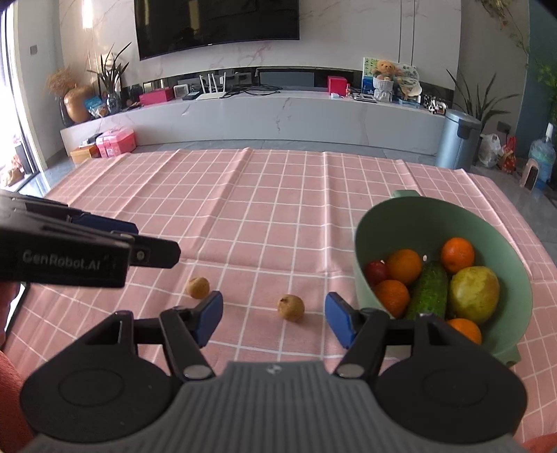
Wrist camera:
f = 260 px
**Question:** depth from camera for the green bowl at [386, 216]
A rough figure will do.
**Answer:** 259 millimetres

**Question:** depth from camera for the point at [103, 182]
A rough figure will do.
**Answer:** 494 millimetres

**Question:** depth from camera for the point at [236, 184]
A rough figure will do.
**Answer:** 446 millimetres

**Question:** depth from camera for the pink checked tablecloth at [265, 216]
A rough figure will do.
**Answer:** 373 millimetres

